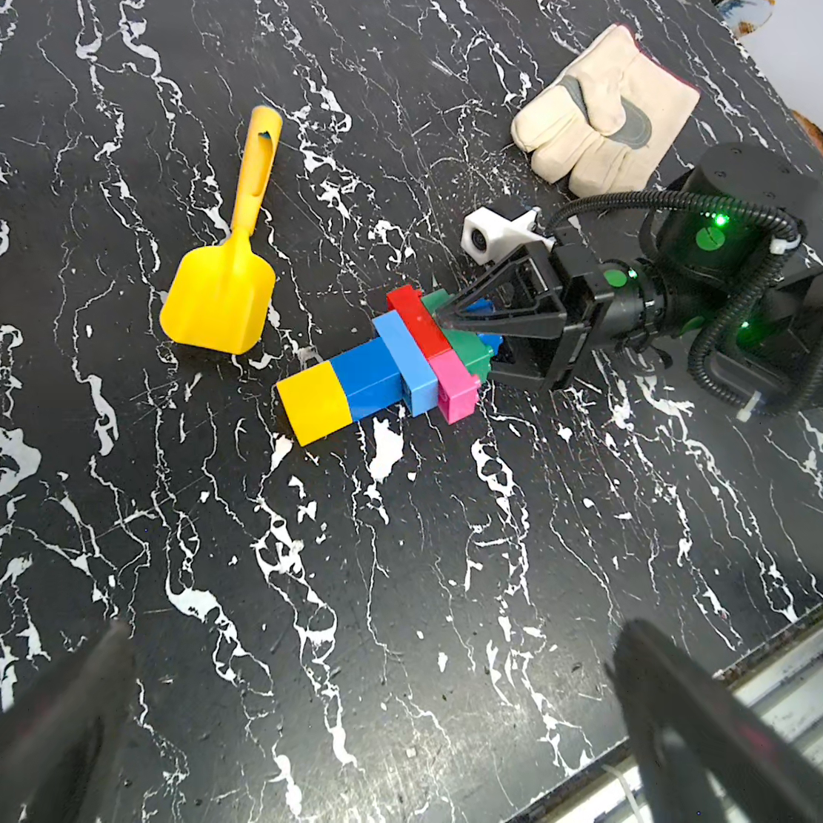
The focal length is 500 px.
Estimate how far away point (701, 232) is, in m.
0.283
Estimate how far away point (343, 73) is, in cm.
47.1
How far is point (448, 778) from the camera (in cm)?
29.4
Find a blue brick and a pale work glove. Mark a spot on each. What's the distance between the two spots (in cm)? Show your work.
Blue brick: at (421, 383), depth ≈ 31.9 cm
Pale work glove: at (604, 121), depth ≈ 50.4 cm
Offset in the image plane ≈ 31.8 cm
Depth offset = 50.4 - 31.9 = 18.5 cm
Distance = √(offset in the image plane² + depth offset²) = √(31.8² + 18.5²) = 36.8 cm
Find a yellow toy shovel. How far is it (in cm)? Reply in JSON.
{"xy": [218, 296], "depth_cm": 34.1}
